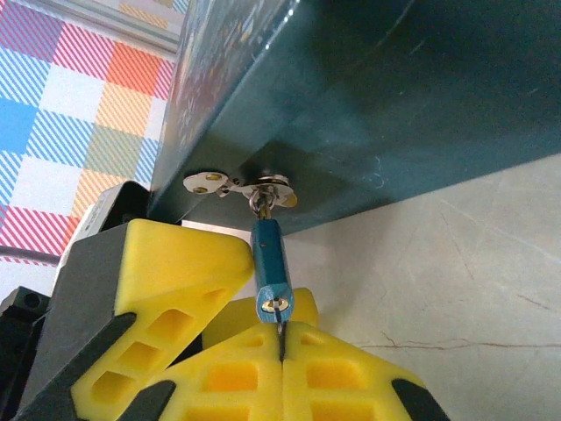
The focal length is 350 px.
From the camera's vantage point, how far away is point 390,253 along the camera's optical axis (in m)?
0.121

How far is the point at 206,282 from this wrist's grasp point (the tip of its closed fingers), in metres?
0.026

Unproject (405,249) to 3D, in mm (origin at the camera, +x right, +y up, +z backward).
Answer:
(43, -13, -115)

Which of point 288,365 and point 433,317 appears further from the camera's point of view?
point 433,317

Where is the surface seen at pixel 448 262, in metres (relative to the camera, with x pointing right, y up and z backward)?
(0.050, -0.015, -0.100)

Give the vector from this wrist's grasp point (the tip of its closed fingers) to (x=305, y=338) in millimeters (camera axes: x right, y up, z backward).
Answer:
(5, 5, 11)

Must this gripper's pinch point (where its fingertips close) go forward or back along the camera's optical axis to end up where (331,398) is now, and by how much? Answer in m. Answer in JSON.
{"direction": "back", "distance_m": 0.034}

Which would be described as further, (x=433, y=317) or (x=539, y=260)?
(x=433, y=317)

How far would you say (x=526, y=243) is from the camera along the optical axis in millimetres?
82

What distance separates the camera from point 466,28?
49 mm

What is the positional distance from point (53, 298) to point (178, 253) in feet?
0.165

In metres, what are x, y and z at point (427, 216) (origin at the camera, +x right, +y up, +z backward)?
(0.048, -0.001, -0.110)

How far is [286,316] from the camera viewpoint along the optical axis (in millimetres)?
95

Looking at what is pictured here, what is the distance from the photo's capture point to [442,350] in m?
0.096

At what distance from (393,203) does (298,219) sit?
0.047 meters

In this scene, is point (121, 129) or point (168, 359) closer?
point (168, 359)

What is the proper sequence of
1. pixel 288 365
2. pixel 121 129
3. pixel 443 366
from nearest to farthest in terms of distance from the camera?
pixel 288 365 → pixel 443 366 → pixel 121 129

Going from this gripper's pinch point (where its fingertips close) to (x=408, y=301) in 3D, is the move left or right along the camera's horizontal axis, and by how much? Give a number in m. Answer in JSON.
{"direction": "right", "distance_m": 0.041}

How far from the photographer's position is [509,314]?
3.22 inches

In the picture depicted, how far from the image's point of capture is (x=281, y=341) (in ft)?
0.257

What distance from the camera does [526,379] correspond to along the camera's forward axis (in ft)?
0.250

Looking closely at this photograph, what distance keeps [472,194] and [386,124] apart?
41mm

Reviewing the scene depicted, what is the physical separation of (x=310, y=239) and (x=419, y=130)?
0.101m

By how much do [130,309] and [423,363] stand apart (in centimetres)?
8.4

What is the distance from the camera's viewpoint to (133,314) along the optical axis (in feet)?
0.283

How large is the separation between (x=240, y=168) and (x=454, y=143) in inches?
2.33

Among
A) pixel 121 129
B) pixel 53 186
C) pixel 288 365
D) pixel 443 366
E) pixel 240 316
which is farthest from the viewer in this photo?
pixel 121 129
